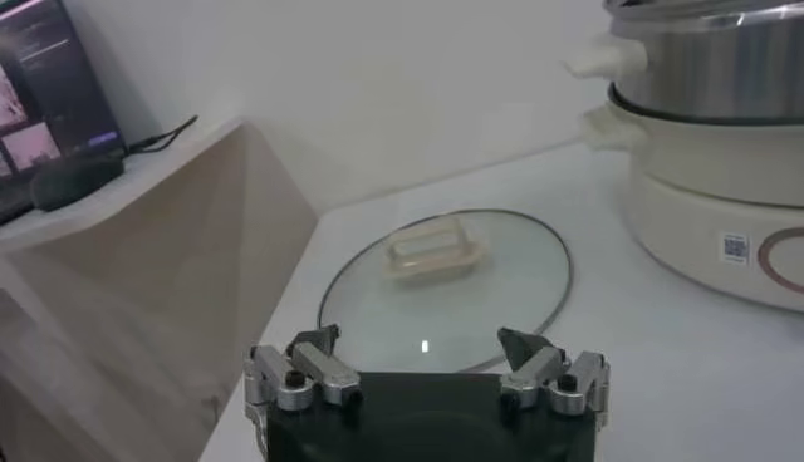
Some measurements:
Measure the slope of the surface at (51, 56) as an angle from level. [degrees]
approximately 74°
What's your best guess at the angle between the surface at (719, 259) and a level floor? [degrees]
approximately 90°
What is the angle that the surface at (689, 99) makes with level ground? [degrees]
approximately 90°
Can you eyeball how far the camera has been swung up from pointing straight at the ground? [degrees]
approximately 61°
